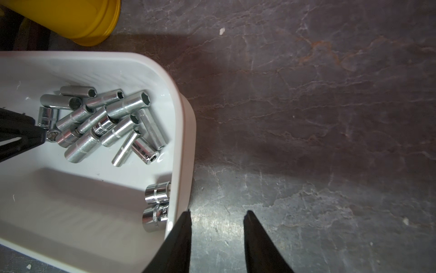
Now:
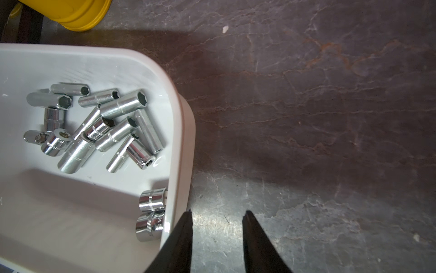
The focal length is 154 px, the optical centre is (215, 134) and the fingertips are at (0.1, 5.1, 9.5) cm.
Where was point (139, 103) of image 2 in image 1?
[143, 103]
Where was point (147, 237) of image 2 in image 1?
[153, 227]
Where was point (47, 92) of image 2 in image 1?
[58, 94]
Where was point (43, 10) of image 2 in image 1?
[55, 28]
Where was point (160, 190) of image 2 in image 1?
[164, 183]
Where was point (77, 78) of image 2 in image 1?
[84, 81]
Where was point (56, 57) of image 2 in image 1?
[64, 62]
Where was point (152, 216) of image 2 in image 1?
[157, 208]
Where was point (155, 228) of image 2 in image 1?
[160, 218]
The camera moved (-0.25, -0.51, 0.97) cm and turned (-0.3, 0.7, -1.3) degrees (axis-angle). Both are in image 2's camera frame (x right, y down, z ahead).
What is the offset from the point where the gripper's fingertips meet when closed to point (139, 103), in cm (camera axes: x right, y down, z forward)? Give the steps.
Match in image 1: (143, 103)
Lens distortion: small
With the camera's turn undone = (143, 103) rotated by (0.3, -0.7, 1.3) degrees = (141, 100)
Shift in y = 100 - 103 = -3 px, too small to triangulate
Depth by eye ≈ 16.3 cm
Right of the camera ≈ -8.1 cm
Down from the camera ≈ -3.0 cm
Offset = (right, down, depth) - fingertips = (-8.1, -3.0, 16.3) - (0.1, 5.1, 9.5) = (-8.2, -8.1, 6.8) cm
If I closed now, would that point be between the fingertips? no
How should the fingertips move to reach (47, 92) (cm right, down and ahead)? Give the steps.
Match in image 1: (58, 94)
Lens distortion: small
With the camera's turn undone = (58, 94) rotated by (0.3, -0.7, 1.3) degrees = (55, 89)
Shift in x = 55 - 47 = 8 px, too small to triangulate
Depth by eye ≈ 19.0 cm
Right of the camera ≈ -20.8 cm
Down from the camera ≈ -4.8 cm
Offset = (right, down, depth) - fingertips = (-20.8, -4.8, 19.0) - (0.1, 5.1, 9.5) = (-20.9, -9.9, 9.5) cm
If I closed now, would that point be between the fingertips? no
